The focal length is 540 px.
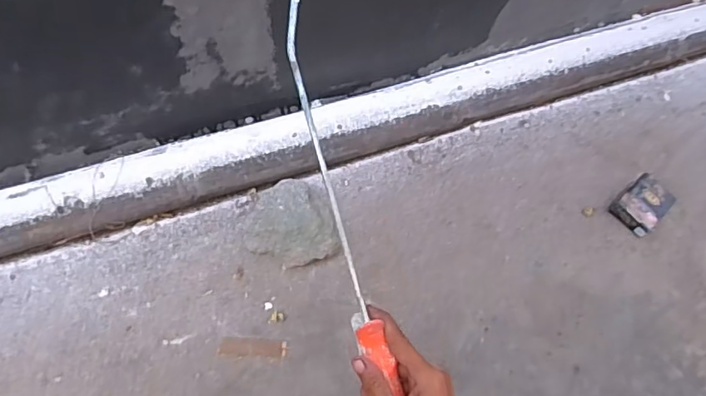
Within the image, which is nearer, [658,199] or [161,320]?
[161,320]

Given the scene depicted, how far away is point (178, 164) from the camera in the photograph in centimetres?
73.4

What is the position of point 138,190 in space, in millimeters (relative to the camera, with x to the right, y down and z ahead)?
(-286, -11, 720)

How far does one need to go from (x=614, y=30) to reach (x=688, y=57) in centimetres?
19.6

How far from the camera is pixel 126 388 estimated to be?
664 millimetres

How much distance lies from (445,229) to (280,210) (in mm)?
246

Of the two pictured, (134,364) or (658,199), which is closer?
(134,364)

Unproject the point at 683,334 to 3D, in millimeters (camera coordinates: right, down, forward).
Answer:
(454, 188, 742)

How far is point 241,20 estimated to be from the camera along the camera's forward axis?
0.648 meters

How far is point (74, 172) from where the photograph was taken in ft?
2.338

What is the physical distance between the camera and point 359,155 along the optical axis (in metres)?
0.812

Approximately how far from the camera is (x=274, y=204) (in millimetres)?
759

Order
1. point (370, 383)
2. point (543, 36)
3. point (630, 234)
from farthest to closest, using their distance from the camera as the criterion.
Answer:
point (543, 36) > point (630, 234) > point (370, 383)

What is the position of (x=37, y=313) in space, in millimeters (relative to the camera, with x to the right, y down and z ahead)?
(-414, 151, 709)

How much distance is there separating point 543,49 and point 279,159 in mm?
473

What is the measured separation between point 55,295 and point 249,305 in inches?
10.20

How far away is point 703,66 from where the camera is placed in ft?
3.294

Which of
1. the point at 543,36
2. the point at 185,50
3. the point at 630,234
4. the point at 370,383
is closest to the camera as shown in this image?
the point at 370,383

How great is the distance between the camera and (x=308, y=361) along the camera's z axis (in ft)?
2.274

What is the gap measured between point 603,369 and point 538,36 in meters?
0.530

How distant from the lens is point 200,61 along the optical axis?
671 millimetres

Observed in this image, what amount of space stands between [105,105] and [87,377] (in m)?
0.339

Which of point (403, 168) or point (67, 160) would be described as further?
point (403, 168)
